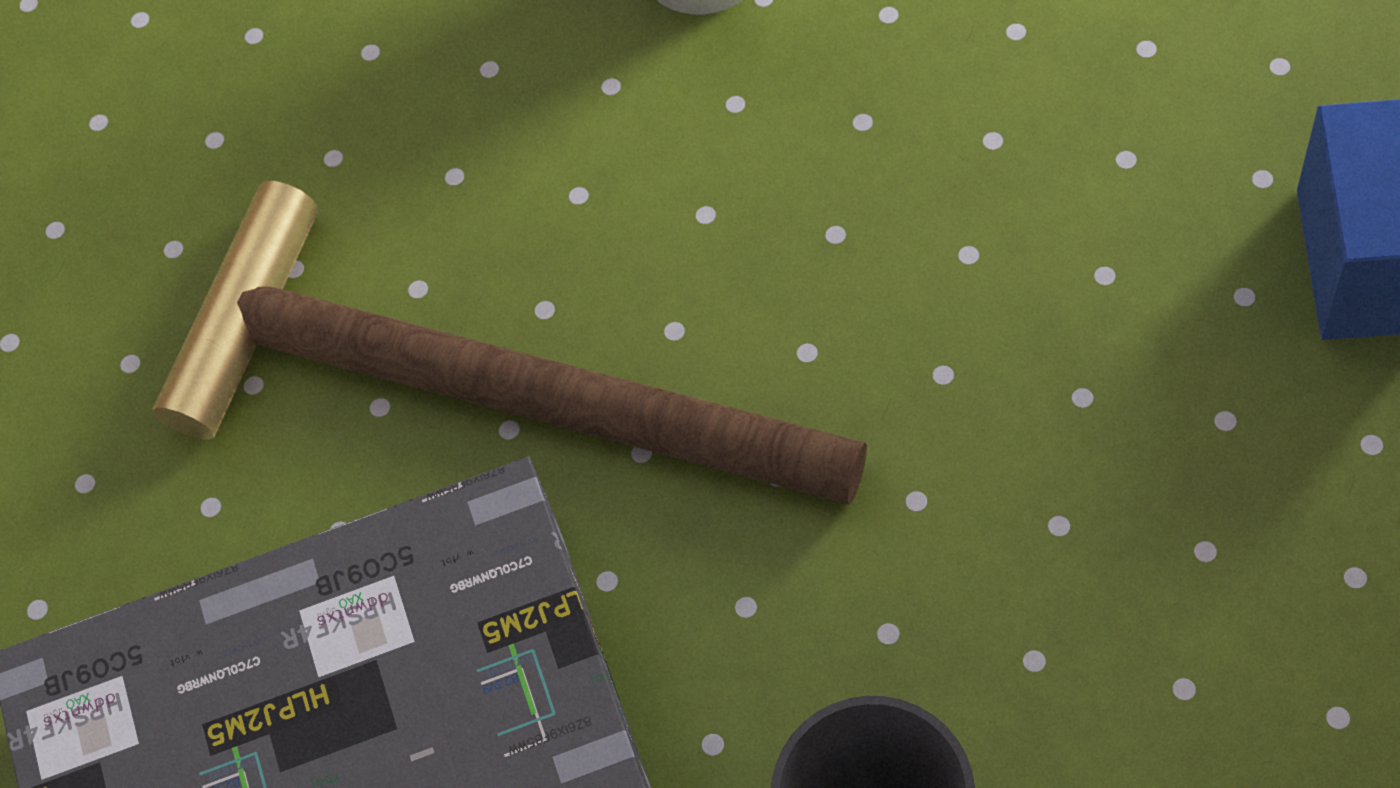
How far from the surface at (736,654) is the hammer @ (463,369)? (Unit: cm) 15.9
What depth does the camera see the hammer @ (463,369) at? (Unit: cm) 90.0
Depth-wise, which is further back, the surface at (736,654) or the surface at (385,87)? surface at (385,87)
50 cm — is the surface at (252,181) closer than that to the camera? No.
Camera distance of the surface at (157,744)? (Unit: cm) 80.6
